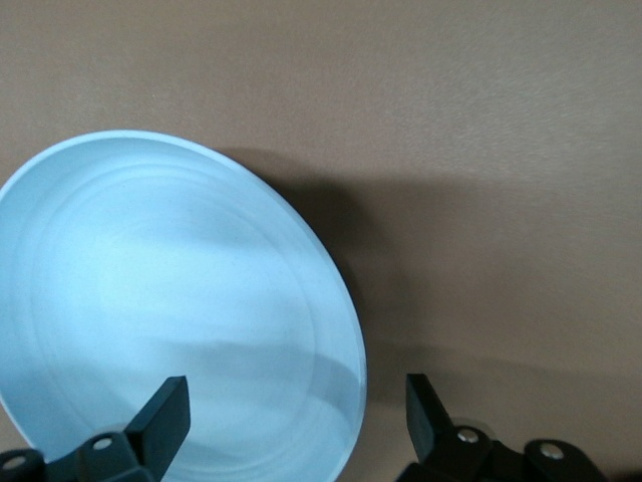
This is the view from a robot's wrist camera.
Is point (22, 245) or point (414, 437) the nearer one?
[A] point (22, 245)
[B] point (414, 437)
Answer:
B
Can you tell if point (53, 212) is more than 440 mm away from the camera?
[A] Yes
[B] No
Answer:
B
Kindly provide the distance between point (28, 437) and point (22, 245).
[A] 28 mm
[B] 14 mm
[C] 53 mm
[D] 103 mm
Answer:
D
For this image, determine the depth of point (542, 370).
[A] 327 mm
[B] 229 mm
[C] 161 mm
[D] 112 mm
Answer:
C
Point (177, 448) from point (414, 437), distance?
[A] 608 mm
[B] 164 mm
[C] 85 mm
[D] 316 mm
Answer:
C
